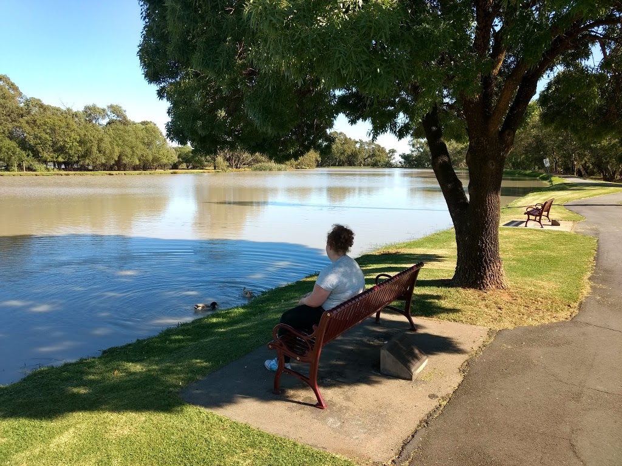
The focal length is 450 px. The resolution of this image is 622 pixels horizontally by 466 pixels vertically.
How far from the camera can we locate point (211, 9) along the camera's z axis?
5.17 meters

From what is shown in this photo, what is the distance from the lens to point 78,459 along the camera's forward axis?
3.08m

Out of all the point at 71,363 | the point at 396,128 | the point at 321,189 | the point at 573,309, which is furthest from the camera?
the point at 321,189

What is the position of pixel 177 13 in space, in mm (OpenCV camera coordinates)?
(-1498, -2474, 5035)

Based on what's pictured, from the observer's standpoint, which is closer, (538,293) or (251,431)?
(251,431)

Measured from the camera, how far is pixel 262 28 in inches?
151

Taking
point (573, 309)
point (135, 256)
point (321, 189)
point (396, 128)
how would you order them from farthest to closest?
point (321, 189) → point (135, 256) → point (396, 128) → point (573, 309)

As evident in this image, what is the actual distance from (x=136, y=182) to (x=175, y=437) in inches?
2073

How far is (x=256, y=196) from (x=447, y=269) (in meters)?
24.4

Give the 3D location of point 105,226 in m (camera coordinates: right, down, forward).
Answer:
(-8.52, -0.26, 18.58)

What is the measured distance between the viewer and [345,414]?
12.0 feet

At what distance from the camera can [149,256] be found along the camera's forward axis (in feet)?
42.5

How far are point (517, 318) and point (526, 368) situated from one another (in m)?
1.65

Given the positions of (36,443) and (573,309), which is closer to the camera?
(36,443)

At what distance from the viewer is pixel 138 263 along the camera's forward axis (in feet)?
39.7

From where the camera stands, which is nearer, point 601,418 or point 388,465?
point 388,465

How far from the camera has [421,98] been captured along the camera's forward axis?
5355 mm

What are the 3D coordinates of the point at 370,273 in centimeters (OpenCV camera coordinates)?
(123, 84, 930)

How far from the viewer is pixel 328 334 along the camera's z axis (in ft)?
12.9

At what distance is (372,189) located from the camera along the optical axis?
43188 mm

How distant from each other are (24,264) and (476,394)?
1180 centimetres

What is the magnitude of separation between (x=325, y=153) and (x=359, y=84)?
216 inches

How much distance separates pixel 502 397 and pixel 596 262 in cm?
728
